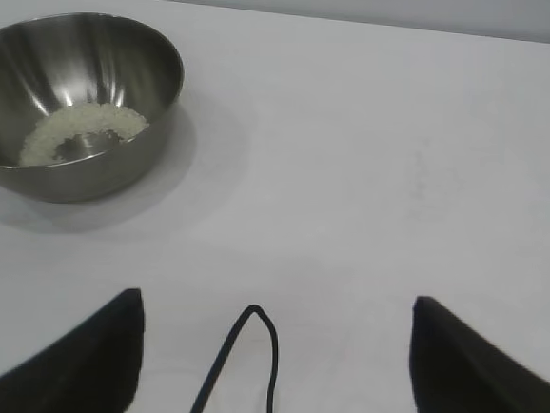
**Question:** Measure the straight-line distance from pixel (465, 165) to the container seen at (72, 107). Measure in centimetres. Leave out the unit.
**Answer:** 39.0

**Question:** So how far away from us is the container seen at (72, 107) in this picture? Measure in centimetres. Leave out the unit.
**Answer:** 48.9

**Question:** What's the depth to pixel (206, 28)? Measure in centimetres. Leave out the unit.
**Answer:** 65.4

